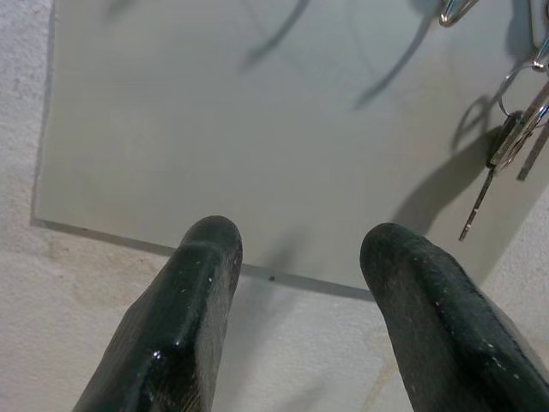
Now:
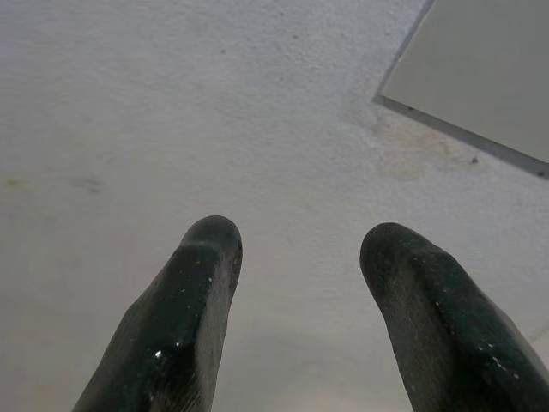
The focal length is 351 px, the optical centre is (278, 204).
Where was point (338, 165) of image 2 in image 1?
[23, 300]
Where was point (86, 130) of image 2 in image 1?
out of view
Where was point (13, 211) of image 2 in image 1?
out of view
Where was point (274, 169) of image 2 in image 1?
out of view
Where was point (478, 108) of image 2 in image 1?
[163, 220]
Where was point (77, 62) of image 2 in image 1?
out of view
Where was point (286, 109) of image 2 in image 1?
out of view
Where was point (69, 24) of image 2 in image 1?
out of view
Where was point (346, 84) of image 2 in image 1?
out of view
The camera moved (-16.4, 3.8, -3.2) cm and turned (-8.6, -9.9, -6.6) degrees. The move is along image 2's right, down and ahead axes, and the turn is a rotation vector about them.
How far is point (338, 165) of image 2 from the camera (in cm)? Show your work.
In image 1: (23, 300)
Lens distortion: small
Corrected for the turn = (23, 300) rotated by (8.6, 9.9, 6.6) degrees = (105, 216)
Parallax in x = 105 − 338 = -233 px
Pixels from centre = 105 − 278 = -173 px
Depth = (focal length × move right − pixels from centre × move ahead) ÷ parallax = (351 × (-16.4) − (-173) × (-3.2)) ÷ (-233) = (-5756.4 − 553.6) ÷ (-233) = -6310 ÷ (-233) = 27.1 cm
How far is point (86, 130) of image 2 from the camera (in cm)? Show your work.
In image 1: out of view, so can't triangulate
Depth by eye ≈ 26.4 cm
